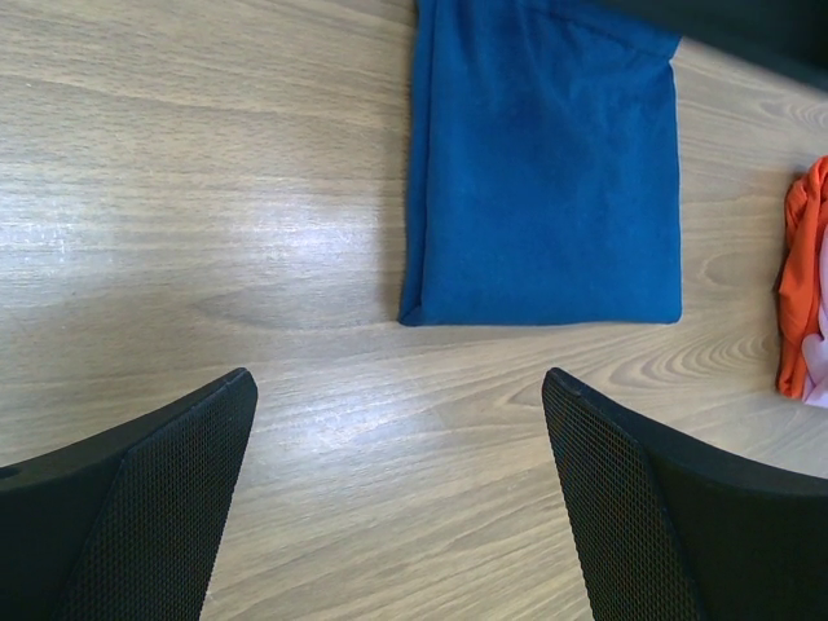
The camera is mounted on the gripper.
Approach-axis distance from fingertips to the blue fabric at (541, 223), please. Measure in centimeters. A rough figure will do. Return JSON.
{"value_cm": 13}

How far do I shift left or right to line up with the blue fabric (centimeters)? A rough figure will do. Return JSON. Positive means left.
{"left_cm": -7}

